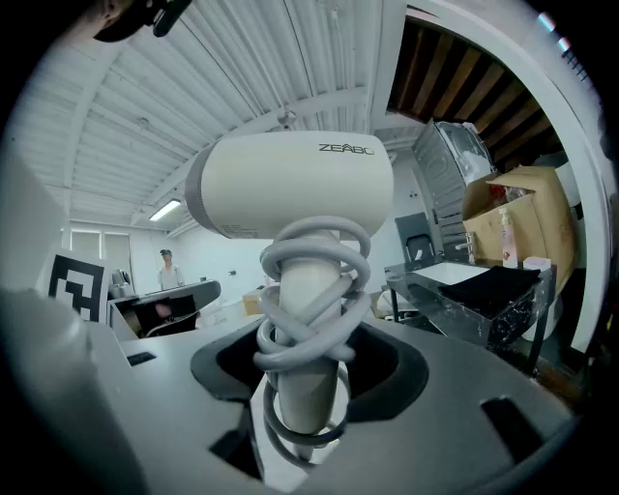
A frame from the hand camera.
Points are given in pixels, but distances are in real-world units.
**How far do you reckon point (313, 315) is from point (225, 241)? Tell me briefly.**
I'd say 145.0 in.

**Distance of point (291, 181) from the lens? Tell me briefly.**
About 3.4 in from the camera.

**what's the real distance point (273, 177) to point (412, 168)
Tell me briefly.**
~142.9 in

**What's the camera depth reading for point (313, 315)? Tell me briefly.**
Depth: 3.0 in.

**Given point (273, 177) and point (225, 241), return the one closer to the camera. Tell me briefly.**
Point (273, 177) is nearer.

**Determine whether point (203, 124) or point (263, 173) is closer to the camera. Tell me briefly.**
point (263, 173)

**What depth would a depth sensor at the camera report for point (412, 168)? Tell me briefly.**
Point (412, 168) sits about 99.0 in away.

